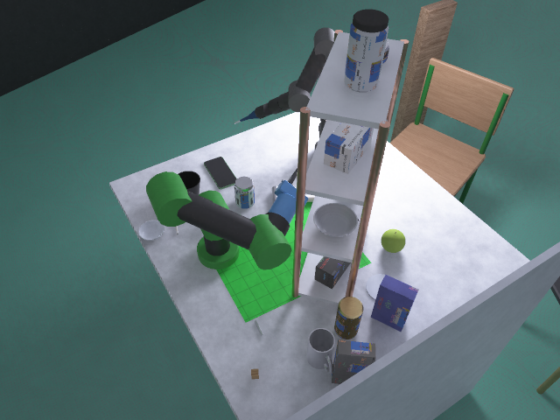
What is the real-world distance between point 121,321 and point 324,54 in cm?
161.1

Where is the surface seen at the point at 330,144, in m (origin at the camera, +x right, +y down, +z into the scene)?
(0.114, -0.148, 1.085)

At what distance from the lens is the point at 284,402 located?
1201mm

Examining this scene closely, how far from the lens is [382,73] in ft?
3.313

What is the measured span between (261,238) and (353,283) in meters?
0.281

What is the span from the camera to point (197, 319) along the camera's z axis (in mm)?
1355

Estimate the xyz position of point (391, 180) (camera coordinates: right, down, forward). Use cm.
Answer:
(40.5, -10.7, 173.9)

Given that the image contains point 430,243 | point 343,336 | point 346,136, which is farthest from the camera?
point 430,243

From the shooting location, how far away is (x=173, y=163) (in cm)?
179.5

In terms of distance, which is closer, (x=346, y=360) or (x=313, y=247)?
(x=346, y=360)

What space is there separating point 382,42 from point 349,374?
78.0 cm

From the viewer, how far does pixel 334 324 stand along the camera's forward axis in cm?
134.9

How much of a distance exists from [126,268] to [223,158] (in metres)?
1.080

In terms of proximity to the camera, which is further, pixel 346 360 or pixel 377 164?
pixel 346 360

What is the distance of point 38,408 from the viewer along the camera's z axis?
6.733ft

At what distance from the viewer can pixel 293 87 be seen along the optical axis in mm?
1531

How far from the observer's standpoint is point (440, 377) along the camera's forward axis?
1456mm
